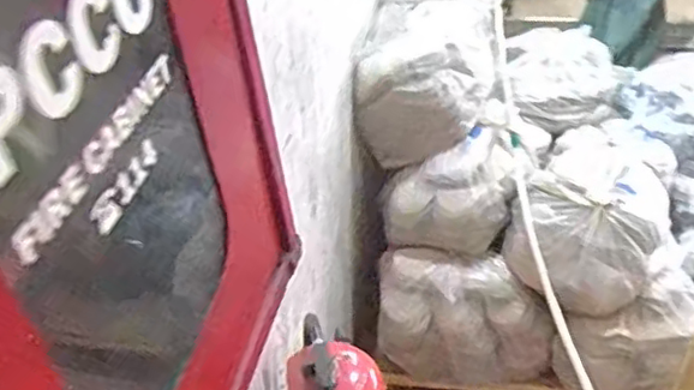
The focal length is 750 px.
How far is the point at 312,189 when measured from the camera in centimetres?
147.5

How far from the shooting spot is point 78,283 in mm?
374

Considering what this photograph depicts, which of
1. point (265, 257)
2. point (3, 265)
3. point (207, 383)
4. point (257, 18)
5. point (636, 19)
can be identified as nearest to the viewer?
point (3, 265)

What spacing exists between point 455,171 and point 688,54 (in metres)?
1.032

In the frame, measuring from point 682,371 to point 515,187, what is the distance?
0.536 m

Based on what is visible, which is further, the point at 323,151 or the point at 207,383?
the point at 323,151

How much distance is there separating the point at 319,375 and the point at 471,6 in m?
1.215

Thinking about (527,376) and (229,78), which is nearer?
(229,78)

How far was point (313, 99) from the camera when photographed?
143.3 centimetres

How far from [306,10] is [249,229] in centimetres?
82.4

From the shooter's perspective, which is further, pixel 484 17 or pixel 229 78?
pixel 484 17

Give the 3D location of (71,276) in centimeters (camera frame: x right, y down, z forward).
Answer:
(-13.1, 3.9, 36.7)

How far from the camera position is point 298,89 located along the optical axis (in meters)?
1.338

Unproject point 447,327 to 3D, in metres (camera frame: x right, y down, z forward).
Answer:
(0.223, 0.292, 1.652)

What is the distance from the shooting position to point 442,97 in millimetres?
1645

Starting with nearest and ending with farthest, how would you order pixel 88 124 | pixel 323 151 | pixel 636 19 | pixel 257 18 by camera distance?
pixel 88 124 < pixel 257 18 < pixel 323 151 < pixel 636 19

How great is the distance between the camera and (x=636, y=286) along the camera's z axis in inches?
60.84

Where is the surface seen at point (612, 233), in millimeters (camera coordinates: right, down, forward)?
(558, 81, 1534)

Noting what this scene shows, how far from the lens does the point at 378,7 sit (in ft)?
6.071

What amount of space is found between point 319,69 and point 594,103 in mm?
888

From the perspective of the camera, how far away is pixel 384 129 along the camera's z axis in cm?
177.5

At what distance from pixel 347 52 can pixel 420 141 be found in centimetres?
27.9

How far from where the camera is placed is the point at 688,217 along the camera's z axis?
189.3 cm
